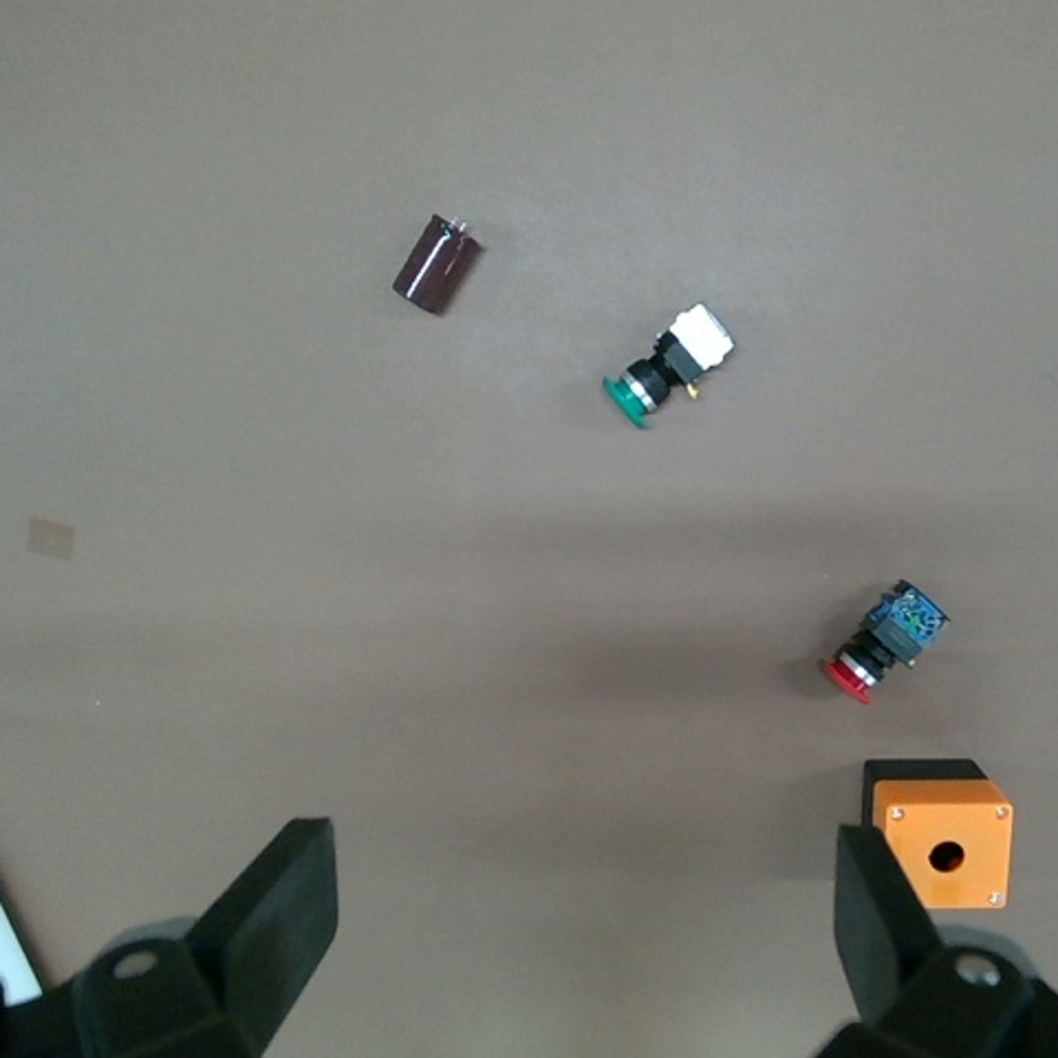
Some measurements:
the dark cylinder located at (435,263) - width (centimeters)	3.2
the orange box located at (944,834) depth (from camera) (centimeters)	51.7
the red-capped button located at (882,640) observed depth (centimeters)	53.5
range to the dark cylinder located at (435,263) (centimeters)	50.0
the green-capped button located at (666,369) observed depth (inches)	20.0
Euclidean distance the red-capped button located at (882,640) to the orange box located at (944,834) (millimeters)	122
